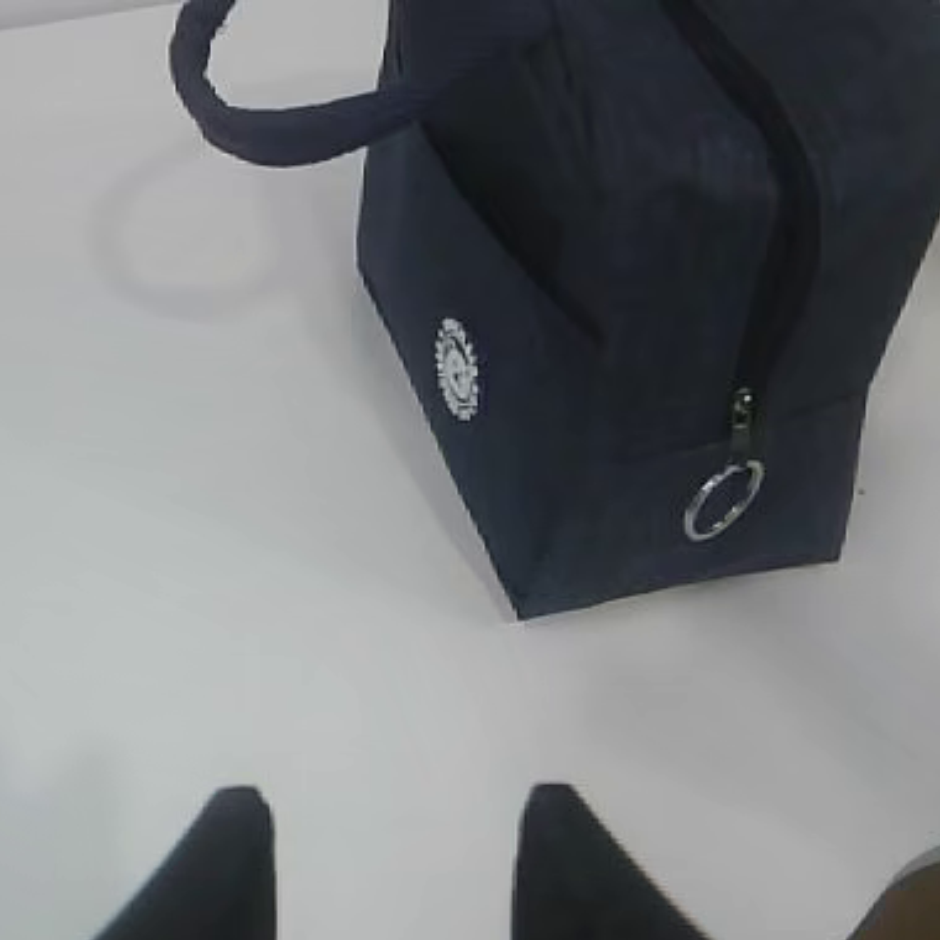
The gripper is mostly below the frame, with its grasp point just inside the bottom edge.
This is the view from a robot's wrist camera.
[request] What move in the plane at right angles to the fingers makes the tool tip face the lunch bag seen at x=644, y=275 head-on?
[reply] Right 6.5 cm, up 3.1 cm.
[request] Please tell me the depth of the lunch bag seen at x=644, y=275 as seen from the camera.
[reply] 30.8 cm.
